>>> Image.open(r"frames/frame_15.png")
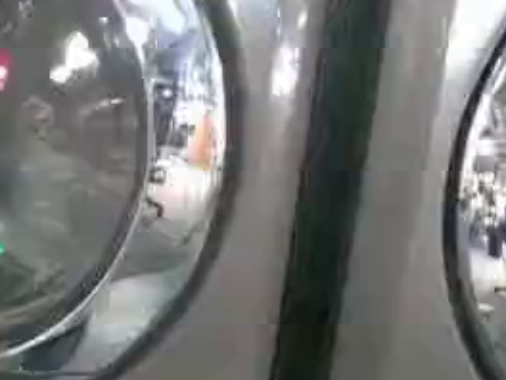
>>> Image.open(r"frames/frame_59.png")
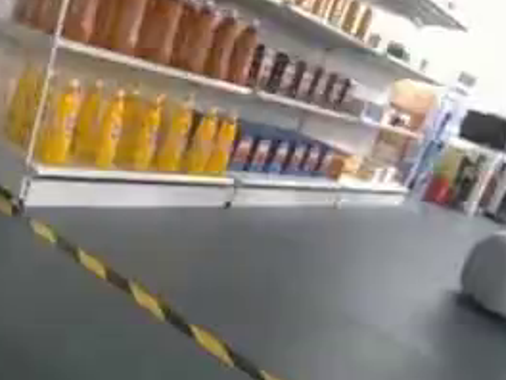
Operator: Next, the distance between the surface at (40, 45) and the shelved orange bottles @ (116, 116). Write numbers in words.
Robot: three hundred fourteen millimetres
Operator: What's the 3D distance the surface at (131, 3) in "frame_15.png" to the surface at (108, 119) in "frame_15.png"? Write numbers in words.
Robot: one hundred eight millimetres
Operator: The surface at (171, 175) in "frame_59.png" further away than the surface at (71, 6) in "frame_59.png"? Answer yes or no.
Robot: yes
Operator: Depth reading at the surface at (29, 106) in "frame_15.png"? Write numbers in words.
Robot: six hundred five millimetres
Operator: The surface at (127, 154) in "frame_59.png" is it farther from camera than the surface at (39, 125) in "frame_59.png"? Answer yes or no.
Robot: yes
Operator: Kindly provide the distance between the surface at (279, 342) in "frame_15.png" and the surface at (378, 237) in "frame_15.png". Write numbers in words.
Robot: one hundred thirty-six millimetres
